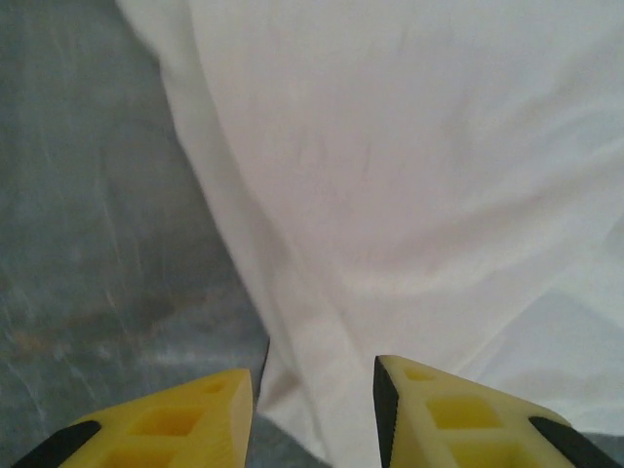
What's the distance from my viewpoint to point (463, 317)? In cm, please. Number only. 18.9
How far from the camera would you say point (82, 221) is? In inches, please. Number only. 5.7
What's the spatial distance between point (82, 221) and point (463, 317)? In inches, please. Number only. 6.9
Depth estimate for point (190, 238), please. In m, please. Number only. 0.154
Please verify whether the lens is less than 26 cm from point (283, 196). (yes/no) Yes
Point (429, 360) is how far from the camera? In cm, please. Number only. 18.9
